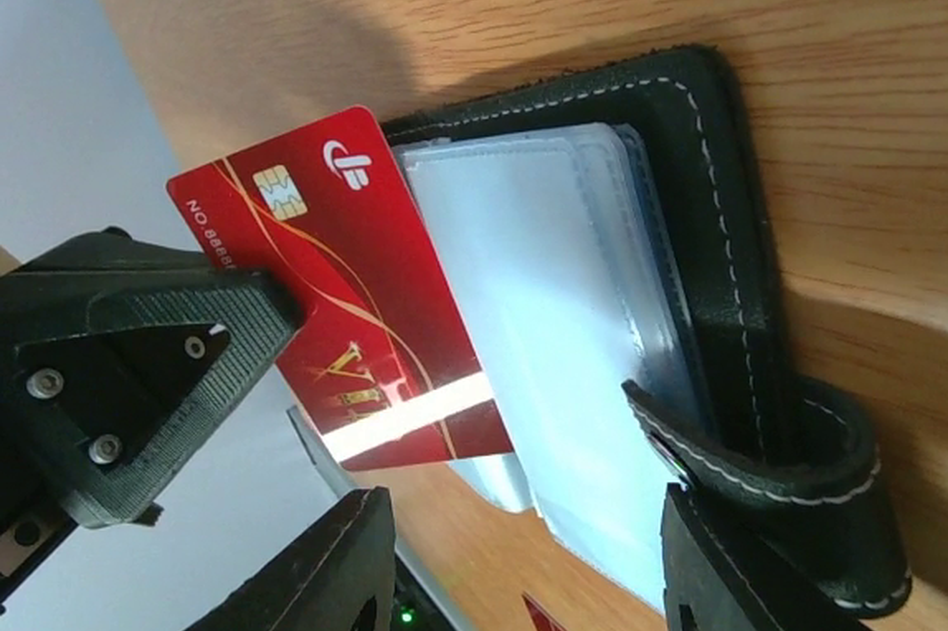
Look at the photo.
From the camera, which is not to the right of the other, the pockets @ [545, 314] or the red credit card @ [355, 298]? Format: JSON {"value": "the red credit card"}
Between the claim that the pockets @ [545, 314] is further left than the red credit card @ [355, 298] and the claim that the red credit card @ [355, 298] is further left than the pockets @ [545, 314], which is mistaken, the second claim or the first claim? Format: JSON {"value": "the first claim"}
